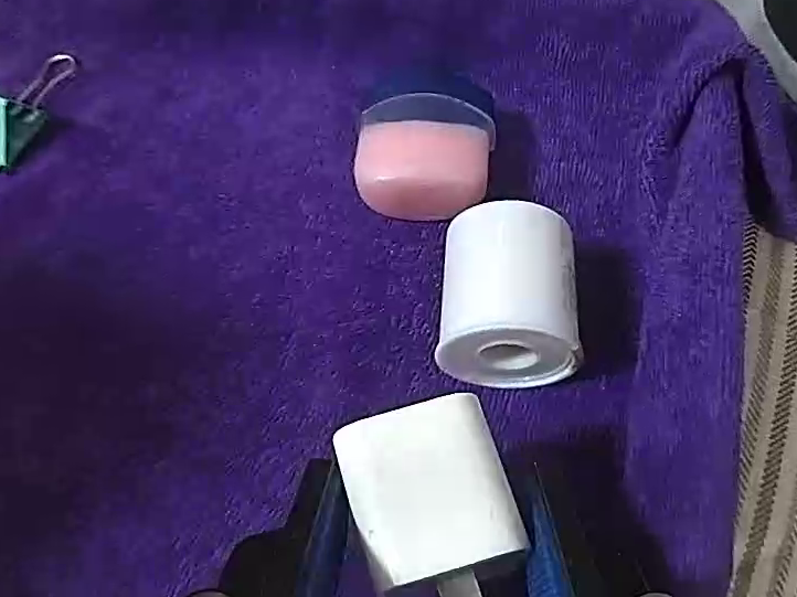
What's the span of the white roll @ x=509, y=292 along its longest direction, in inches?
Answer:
Roughly 1.6 in.
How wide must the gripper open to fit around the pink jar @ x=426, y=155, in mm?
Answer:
Roughly 34 mm.
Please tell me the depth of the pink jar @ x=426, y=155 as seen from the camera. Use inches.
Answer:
Roughly 6.4 in.
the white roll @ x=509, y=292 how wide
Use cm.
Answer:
Roughly 2.7 cm.
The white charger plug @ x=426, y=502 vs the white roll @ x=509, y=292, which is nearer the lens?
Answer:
The white charger plug.
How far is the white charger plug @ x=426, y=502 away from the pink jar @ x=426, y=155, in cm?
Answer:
Roughly 8.9 cm.
